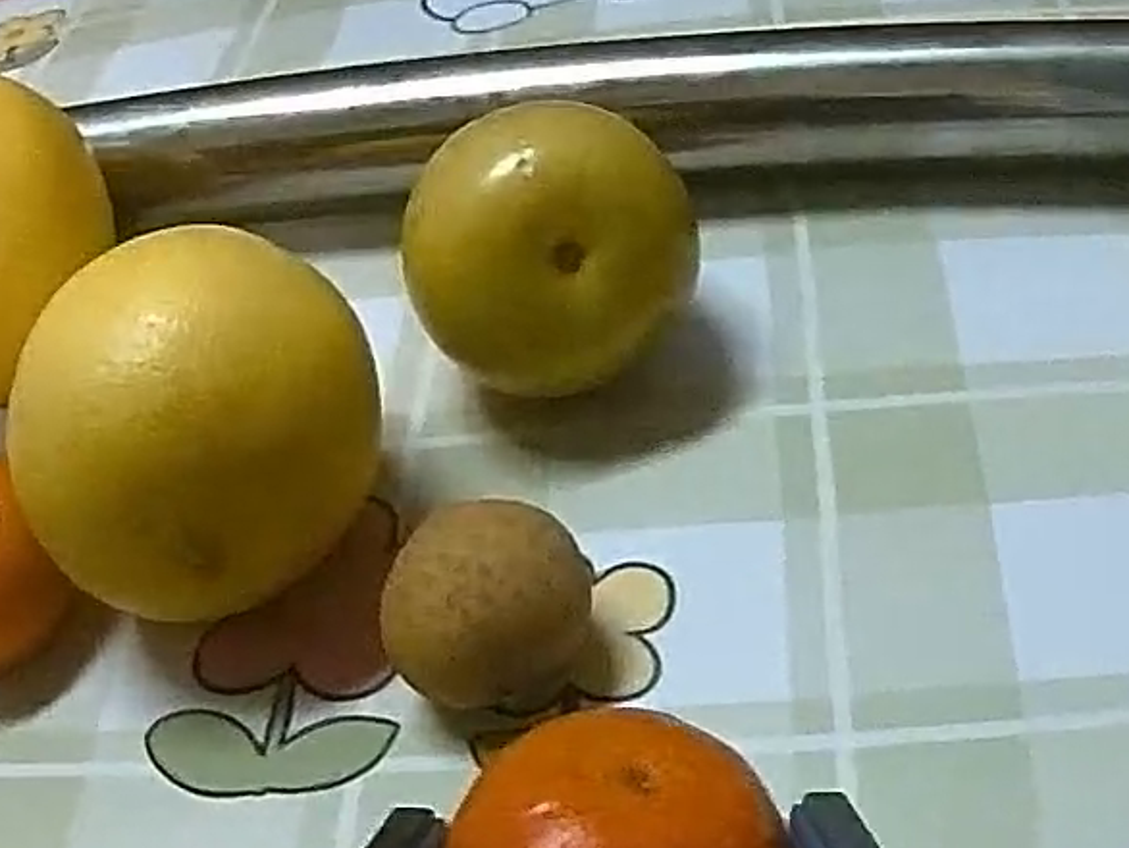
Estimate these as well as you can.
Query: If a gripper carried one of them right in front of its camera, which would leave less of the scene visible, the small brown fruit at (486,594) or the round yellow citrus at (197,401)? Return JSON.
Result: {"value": "the round yellow citrus"}
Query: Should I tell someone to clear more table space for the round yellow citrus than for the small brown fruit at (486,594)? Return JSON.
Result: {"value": "yes"}
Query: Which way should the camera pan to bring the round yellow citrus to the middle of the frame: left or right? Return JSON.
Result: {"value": "left"}
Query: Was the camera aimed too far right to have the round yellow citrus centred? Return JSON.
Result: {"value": "yes"}
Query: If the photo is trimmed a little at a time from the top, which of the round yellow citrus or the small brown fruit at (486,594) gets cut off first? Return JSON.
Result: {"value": "the round yellow citrus"}
